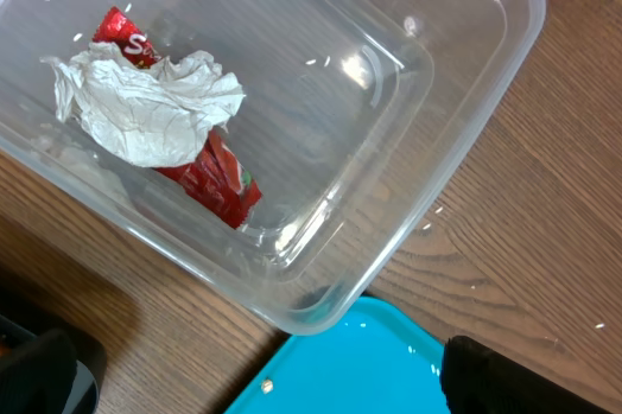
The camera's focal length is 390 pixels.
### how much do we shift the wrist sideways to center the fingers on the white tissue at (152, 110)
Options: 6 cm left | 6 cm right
6 cm left

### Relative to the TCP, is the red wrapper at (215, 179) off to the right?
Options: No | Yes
No

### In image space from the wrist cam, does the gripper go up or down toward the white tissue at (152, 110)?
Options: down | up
up

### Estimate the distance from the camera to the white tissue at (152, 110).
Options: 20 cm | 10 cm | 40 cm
20 cm

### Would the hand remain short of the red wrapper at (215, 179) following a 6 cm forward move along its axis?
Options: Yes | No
Yes

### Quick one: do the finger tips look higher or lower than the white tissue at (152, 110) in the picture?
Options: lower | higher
lower

